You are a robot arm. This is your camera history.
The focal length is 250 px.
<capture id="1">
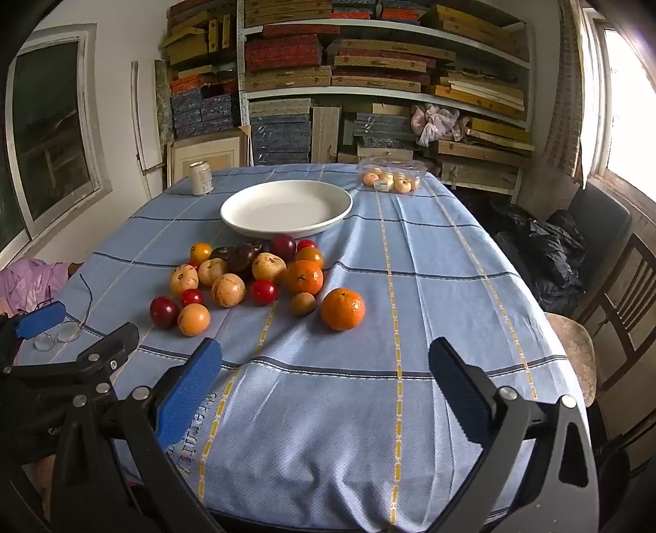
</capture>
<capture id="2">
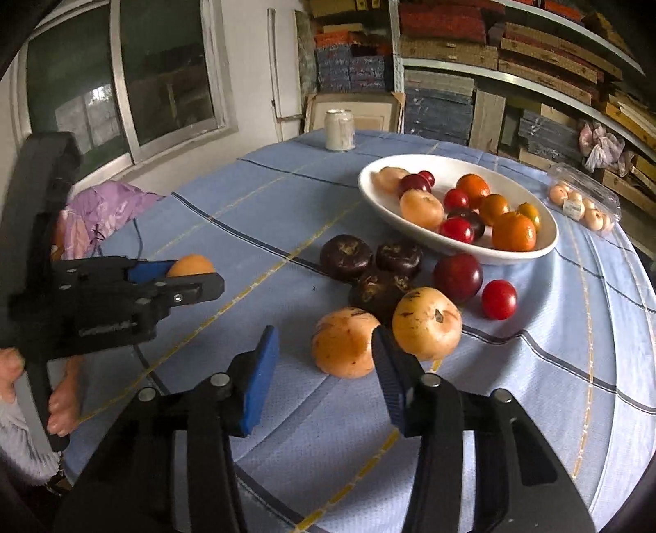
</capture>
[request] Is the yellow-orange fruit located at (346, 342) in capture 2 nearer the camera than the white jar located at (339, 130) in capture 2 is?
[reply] Yes
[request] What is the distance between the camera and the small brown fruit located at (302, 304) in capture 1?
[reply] In camera coordinates, the small brown fruit located at (302, 304) in capture 1 has a depth of 0.29 metres.
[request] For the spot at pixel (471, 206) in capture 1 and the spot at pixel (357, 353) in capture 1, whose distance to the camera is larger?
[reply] Seen from the camera, of the spot at pixel (471, 206) in capture 1 and the spot at pixel (357, 353) in capture 1 the further one is the spot at pixel (471, 206) in capture 1.
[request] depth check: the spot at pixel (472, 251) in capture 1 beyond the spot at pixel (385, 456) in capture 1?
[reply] Yes
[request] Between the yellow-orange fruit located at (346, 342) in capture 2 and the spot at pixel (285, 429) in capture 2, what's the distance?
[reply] The Euclidean distance from the yellow-orange fruit located at (346, 342) in capture 2 to the spot at pixel (285, 429) in capture 2 measures 0.06 metres.
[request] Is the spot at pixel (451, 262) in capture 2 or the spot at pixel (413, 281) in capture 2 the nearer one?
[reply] Weighing the spot at pixel (451, 262) in capture 2 against the spot at pixel (413, 281) in capture 2 for camera distance, the nearer is the spot at pixel (451, 262) in capture 2.
